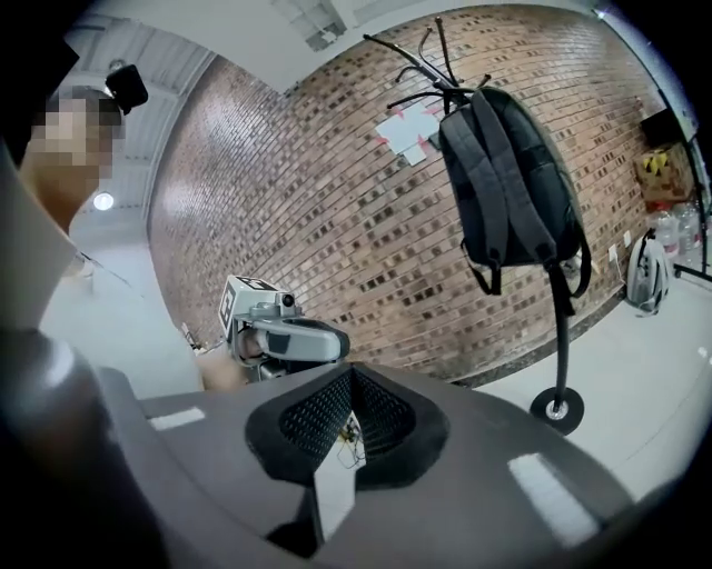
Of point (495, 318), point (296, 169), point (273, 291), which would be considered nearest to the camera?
point (273, 291)

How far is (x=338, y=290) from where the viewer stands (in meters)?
1.067

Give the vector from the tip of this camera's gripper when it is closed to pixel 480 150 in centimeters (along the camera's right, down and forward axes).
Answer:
(29.1, -35.8, 16.5)

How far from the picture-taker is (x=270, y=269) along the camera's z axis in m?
1.225

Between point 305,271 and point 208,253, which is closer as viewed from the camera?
point 305,271

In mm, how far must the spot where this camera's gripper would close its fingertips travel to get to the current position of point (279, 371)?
130

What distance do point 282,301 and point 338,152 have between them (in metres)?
1.012

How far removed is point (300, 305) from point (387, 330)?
65.0 cm

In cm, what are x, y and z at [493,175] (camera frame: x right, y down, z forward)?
(29.9, -23.7, 26.7)

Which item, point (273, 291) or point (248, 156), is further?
point (248, 156)

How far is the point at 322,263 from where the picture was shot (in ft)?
3.472

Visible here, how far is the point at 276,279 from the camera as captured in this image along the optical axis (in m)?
1.231

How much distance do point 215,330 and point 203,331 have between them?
2.011ft

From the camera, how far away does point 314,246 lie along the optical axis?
104.5 cm

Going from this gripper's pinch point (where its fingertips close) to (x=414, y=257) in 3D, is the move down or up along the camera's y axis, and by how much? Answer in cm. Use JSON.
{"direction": "up", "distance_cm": 19.3}

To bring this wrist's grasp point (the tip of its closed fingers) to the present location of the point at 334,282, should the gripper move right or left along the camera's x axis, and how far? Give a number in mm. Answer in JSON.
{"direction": "left", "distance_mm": 131}

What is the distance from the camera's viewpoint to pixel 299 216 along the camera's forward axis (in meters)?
1.024

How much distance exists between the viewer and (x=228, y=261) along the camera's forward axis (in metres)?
1.409

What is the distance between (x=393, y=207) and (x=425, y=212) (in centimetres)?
16.9

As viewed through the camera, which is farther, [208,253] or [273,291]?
[208,253]

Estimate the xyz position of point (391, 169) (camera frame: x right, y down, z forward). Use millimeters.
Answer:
(184, -601, 776)

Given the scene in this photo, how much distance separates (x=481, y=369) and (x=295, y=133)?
1.987 metres

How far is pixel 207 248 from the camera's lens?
59.61 inches

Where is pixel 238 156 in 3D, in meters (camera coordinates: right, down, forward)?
(-1.019, -1.109, 1.074)

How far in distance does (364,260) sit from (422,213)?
1.321 feet

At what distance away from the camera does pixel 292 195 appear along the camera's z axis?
3.290 feet

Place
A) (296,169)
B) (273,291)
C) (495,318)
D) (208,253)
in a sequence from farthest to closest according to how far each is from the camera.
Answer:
(208,253), (296,169), (495,318), (273,291)
